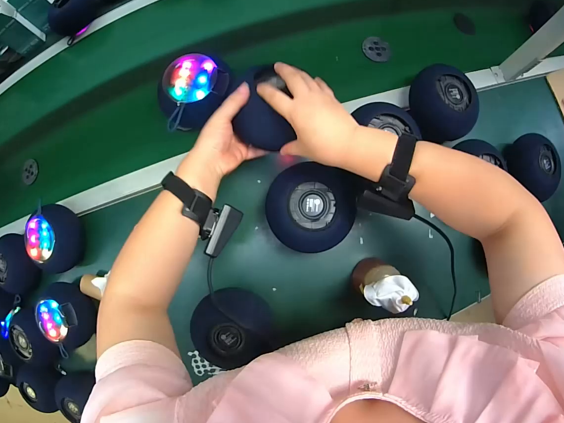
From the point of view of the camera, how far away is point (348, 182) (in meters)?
0.432

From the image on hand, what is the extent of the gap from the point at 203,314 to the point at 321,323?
0.193 meters

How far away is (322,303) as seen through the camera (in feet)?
1.622

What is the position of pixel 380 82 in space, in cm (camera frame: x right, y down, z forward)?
(18.8, -23.5, 50.9)

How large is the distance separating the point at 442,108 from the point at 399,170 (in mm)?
230

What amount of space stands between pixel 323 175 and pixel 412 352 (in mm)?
272

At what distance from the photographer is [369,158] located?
0.309m

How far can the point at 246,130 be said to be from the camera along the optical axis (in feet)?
1.331

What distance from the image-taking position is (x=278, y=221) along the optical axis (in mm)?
431

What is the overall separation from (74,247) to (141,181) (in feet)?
0.694

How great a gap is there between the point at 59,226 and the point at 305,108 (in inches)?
21.12

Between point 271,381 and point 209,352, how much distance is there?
247 millimetres

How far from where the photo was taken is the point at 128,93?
57.5 centimetres

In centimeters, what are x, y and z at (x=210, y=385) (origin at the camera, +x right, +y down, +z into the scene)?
(-5.1, 13.5, 20.1)

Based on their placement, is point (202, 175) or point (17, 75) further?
point (17, 75)

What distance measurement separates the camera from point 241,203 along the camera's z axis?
20.41 inches

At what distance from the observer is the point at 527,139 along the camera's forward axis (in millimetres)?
432

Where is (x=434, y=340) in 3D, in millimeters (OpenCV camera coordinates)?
(134, 112, 222)

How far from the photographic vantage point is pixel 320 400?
0.675 ft
